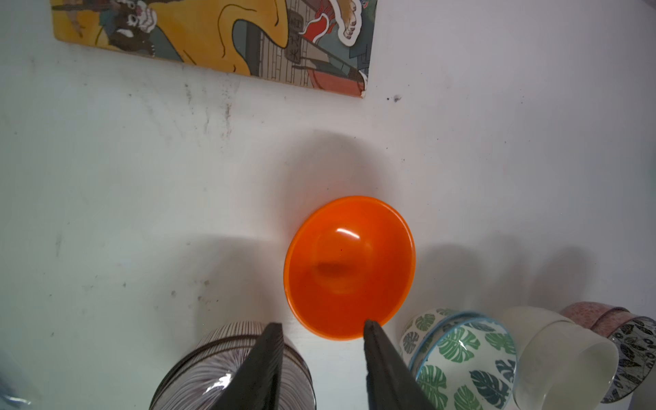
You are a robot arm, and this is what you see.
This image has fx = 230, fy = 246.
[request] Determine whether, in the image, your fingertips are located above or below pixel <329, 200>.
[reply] Below
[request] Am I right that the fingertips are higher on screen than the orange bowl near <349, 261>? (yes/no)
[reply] No
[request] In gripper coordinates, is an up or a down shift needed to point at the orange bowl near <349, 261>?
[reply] Down
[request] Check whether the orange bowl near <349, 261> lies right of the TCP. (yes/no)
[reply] Yes
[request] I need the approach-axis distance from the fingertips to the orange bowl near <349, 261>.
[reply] ~4.8 inches
